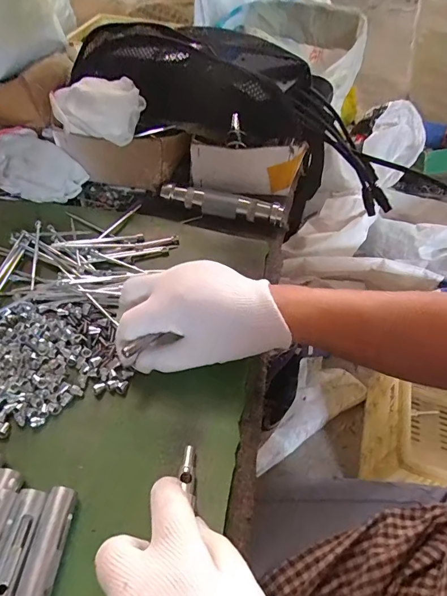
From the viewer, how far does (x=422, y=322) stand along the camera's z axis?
0.314m

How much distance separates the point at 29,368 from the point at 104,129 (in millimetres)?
249

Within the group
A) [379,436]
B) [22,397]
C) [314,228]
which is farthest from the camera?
[379,436]

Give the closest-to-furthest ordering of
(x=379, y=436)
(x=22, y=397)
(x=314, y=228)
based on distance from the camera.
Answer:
(x=22, y=397), (x=314, y=228), (x=379, y=436)

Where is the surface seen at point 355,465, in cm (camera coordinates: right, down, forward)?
(28.7, 36.4, 84.6)

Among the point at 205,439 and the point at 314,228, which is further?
the point at 314,228

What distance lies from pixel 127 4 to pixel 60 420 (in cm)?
183.8

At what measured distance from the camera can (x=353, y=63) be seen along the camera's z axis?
0.683 m

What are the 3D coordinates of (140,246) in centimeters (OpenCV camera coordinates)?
(-8.5, -5.2, 39.9)

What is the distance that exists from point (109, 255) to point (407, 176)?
1.002 metres

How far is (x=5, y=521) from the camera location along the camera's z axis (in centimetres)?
22.7

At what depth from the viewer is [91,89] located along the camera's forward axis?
0.403m

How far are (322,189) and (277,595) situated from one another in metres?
0.621

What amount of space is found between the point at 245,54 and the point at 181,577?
0.467 meters

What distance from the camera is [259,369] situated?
0.329m

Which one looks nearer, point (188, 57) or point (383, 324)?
point (383, 324)

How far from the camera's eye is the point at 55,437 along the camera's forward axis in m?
0.281

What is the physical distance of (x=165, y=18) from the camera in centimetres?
154.0

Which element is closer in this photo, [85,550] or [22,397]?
[85,550]

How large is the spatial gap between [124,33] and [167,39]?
0.172 ft

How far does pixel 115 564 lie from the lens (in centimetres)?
18.8

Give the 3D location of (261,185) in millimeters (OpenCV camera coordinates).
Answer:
(45, -136, 471)

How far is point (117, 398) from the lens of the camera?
301 mm
